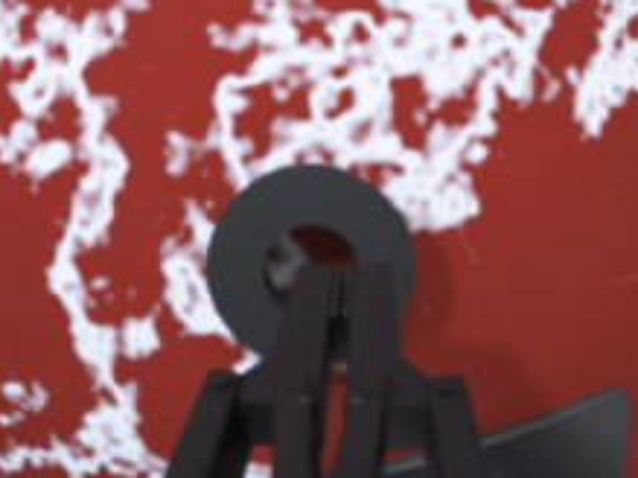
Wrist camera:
The surface at <30, 77> lies at roughly 16.2 cm from the camera.
From the phone near <525, 470> to the surface at <630, 371> it is 7.0 cm.
The phone near <525, 470> is at a depth of 20.0 cm.
